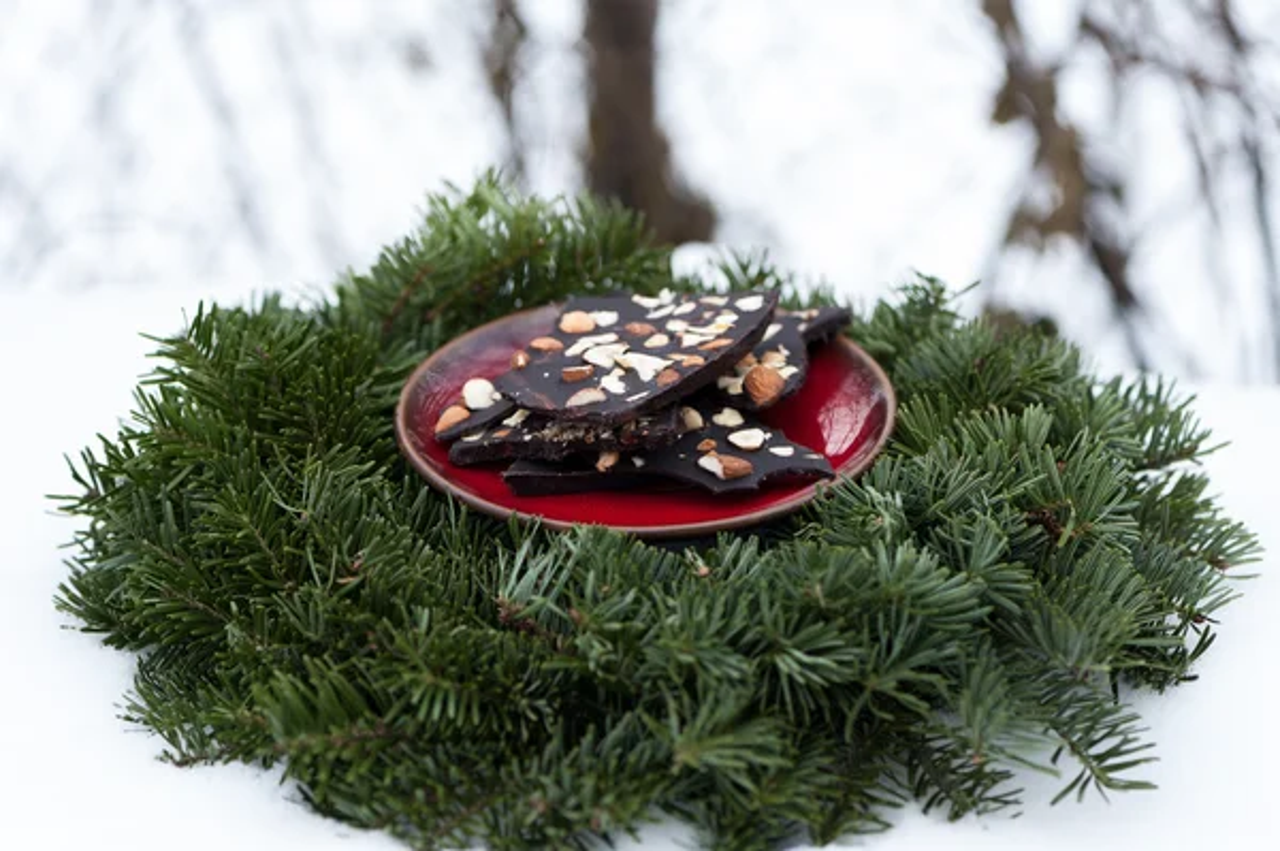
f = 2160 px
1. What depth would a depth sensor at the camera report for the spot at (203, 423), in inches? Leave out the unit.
35.3
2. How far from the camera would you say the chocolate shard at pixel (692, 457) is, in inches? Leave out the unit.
35.2
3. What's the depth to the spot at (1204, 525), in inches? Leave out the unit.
37.0
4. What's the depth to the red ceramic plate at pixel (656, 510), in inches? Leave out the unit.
34.8
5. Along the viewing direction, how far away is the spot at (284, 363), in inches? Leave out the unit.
36.5
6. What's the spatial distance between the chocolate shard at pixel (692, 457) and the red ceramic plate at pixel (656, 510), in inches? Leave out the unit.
1.1
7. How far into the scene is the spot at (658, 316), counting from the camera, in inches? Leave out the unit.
38.6
